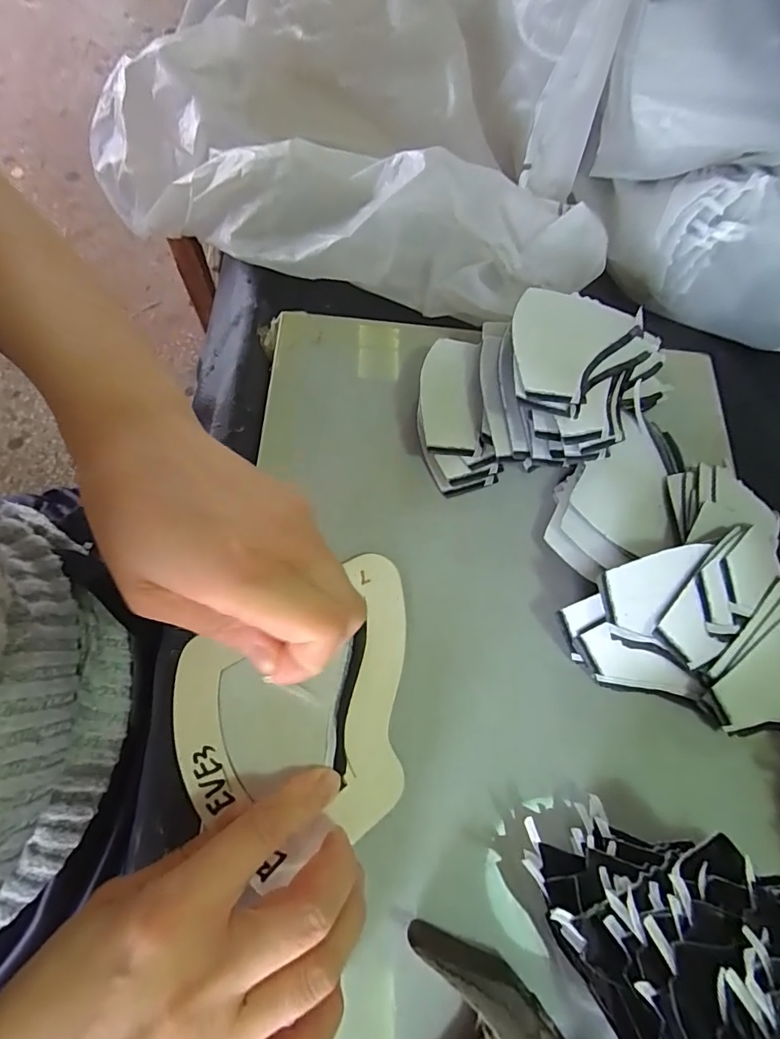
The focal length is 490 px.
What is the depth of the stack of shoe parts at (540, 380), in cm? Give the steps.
Edges: (418, 390), (661, 390)
Physical size ≈ 13.5 cm
Size in pixels = 661 - 418 = 243 px
Distance from the camera = focal length · physical size / size in pixels = 490 · 13.5 / 243 = 27.2 cm
